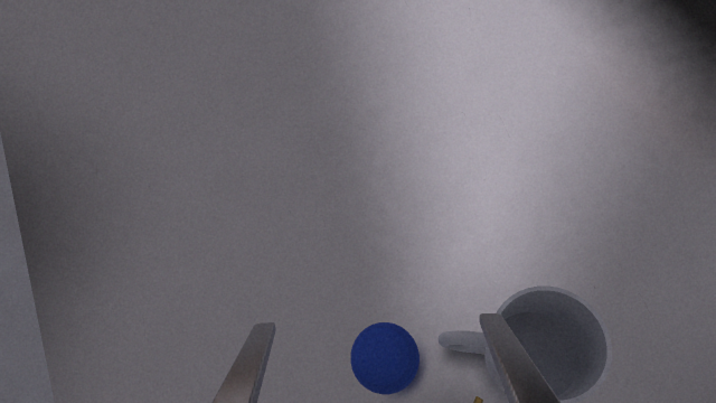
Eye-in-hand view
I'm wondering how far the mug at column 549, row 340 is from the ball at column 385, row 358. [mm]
141 mm.
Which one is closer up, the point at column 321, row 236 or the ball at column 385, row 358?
The ball at column 385, row 358.
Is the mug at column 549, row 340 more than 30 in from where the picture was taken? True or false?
False.
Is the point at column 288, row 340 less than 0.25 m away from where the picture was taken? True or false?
False.
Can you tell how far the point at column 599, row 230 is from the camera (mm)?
440 mm.
